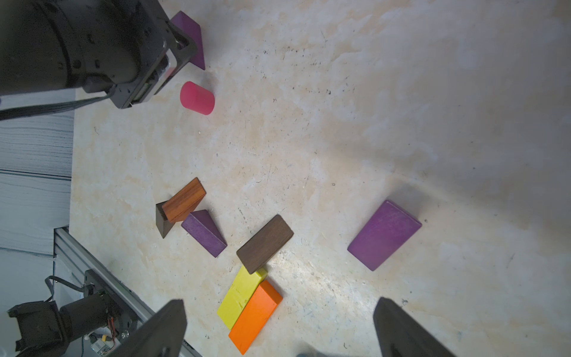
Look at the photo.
Input: To list the dark brown block at column 274, row 234 ahead of the purple block at column 391, row 226 when naming things across the image from one edge to the other, which edge, left or right, do you begin at?
Options: left | right
Output: left
Input: In which direction, left or right, would the purple block at column 391, row 226 travel across the frame if it were brought toward the middle?
Options: left | right
Output: left
